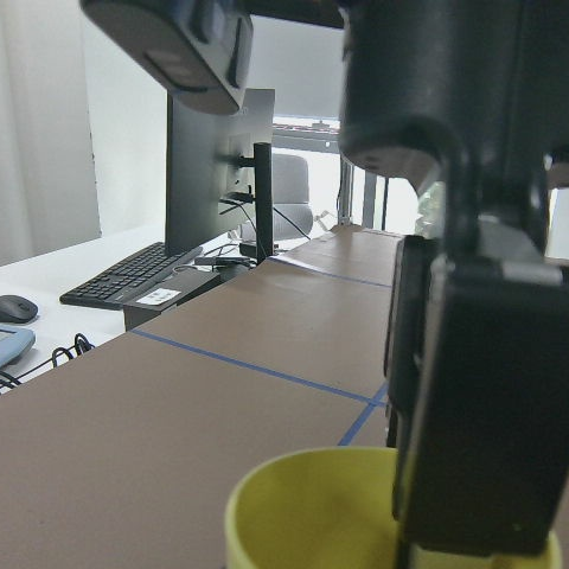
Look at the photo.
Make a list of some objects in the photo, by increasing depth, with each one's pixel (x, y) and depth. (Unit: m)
black computer monitor: [204, 151]; 1.037 m
black keyboard: [138, 273]; 1.205 m

